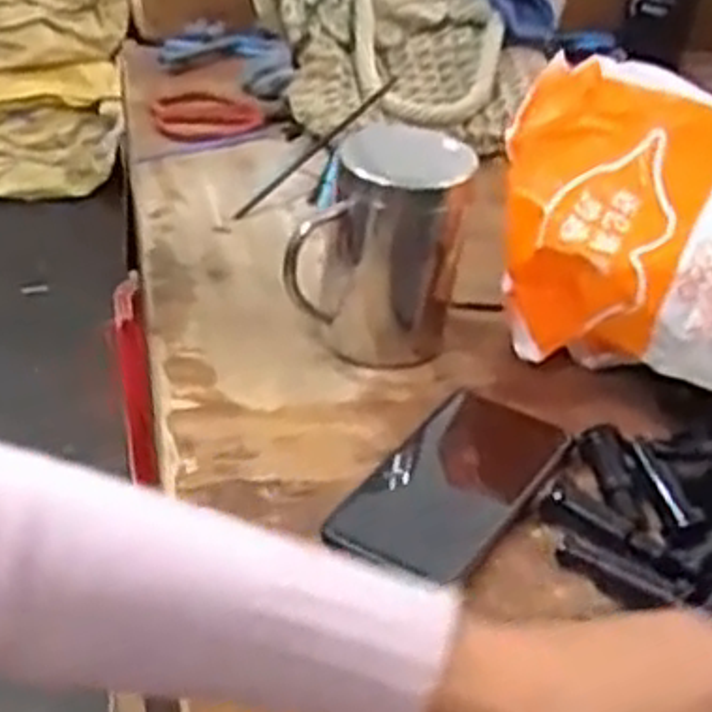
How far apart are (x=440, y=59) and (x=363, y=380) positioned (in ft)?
1.37

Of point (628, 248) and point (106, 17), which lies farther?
point (106, 17)

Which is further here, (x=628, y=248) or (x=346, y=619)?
(x=628, y=248)

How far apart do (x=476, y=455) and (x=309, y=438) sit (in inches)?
6.06

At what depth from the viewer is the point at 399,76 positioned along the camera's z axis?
1.00 m

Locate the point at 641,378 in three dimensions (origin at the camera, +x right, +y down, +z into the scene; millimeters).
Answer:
(168, 16, 699)

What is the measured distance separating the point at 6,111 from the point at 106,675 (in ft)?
6.83

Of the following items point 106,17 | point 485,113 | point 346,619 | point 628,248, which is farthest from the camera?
point 106,17

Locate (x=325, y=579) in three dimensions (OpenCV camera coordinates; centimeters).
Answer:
(-0.8, 6.3, 31.3)

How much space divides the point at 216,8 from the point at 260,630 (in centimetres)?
89.1

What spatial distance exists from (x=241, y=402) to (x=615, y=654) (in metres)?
0.36

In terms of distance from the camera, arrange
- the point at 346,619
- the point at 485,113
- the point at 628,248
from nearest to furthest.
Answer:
1. the point at 346,619
2. the point at 628,248
3. the point at 485,113

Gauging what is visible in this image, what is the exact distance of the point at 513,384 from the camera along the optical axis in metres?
0.70

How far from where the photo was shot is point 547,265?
691mm

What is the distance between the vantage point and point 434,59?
1.01 m

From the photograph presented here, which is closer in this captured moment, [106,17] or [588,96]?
[588,96]

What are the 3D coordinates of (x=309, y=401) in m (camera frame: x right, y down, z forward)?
(-0.028, 0.027, 0.659)

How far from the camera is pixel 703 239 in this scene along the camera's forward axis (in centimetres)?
62.7

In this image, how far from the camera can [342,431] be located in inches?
24.89

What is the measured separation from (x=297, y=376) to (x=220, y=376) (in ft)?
0.16

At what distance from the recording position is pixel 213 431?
625 mm

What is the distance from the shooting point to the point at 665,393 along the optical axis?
682 mm

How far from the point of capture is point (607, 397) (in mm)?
692
